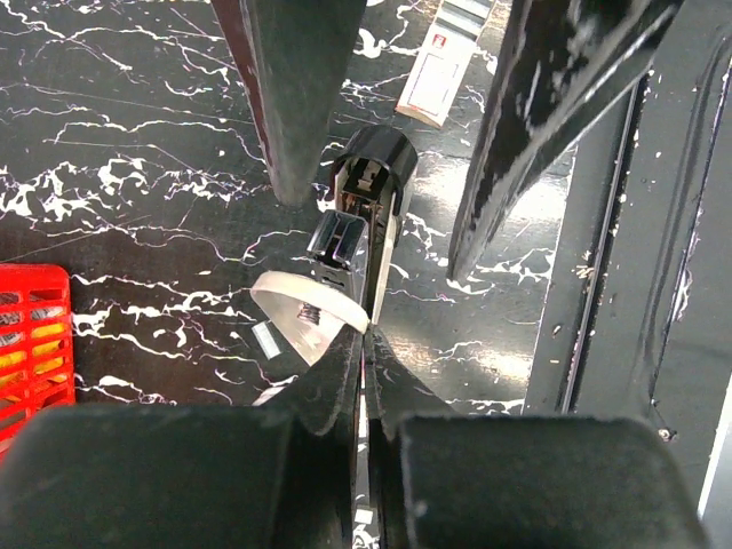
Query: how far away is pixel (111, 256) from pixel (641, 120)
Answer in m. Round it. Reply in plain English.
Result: It comes to 0.46 meters.
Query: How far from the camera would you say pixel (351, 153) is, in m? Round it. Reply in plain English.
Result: Its depth is about 0.15 meters.
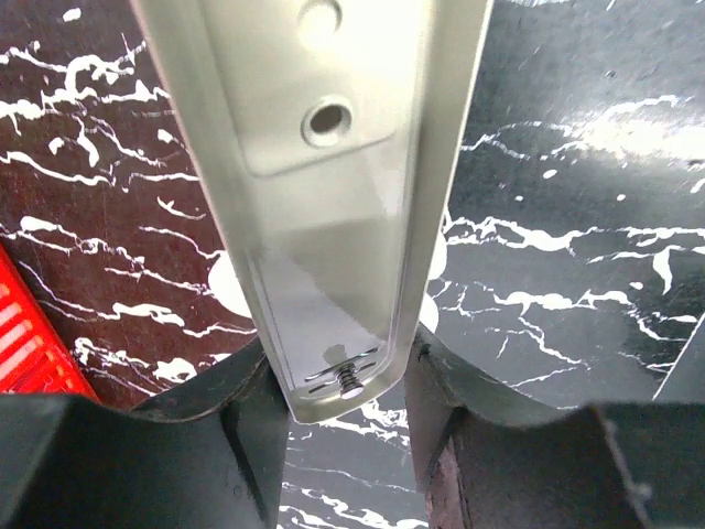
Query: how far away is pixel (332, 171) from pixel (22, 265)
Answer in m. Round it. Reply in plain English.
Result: It comes to 0.31 meters.
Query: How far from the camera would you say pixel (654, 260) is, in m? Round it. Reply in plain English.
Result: Its depth is about 0.18 meters.
